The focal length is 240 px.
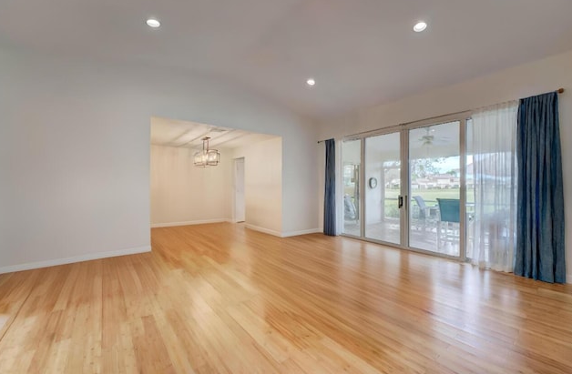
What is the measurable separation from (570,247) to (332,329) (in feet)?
11.3

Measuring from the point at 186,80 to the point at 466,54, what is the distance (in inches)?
183

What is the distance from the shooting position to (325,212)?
6.21 meters

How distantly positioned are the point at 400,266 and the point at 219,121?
14.0 ft

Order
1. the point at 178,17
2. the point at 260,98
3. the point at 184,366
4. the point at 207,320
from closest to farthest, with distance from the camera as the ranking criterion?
the point at 184,366 < the point at 207,320 < the point at 178,17 < the point at 260,98

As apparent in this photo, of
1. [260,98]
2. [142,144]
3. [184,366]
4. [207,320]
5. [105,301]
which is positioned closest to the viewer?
[184,366]

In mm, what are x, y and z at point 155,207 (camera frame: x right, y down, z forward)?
(-3961, 608, 7350)

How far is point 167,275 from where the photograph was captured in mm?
3380

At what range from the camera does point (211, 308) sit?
8.04 ft

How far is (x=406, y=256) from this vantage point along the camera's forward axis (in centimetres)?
429

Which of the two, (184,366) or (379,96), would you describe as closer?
(184,366)

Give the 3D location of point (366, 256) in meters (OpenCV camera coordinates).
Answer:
(1.44, 1.23, 4.31)

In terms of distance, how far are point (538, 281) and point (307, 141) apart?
4943 millimetres

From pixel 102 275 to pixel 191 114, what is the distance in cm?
306

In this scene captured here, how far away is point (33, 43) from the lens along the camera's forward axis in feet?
11.3

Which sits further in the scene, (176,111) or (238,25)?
(176,111)

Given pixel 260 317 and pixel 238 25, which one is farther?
pixel 238 25

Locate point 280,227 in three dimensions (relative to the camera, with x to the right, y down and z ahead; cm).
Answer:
(-15, 102, 603)

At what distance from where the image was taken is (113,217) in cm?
424

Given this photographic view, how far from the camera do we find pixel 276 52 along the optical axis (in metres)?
3.90

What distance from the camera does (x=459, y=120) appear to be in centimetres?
406

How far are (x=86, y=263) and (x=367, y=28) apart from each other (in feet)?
17.9

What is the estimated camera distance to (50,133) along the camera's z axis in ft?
12.3
